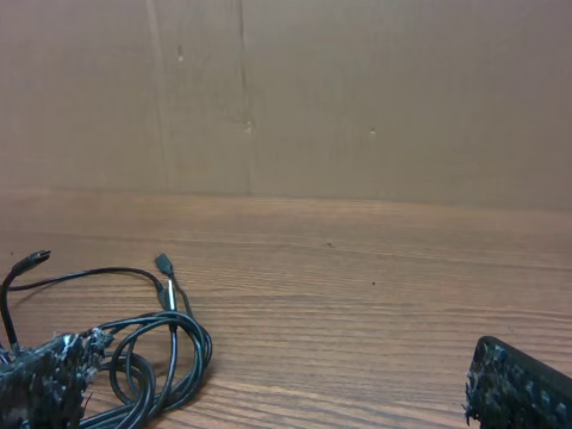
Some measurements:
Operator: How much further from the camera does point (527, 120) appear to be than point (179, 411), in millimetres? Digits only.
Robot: 244
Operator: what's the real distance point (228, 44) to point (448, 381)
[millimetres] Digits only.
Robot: 505
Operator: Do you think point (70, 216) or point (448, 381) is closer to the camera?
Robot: point (448, 381)
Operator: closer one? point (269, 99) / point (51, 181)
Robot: point (269, 99)
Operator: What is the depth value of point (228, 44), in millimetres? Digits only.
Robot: 560
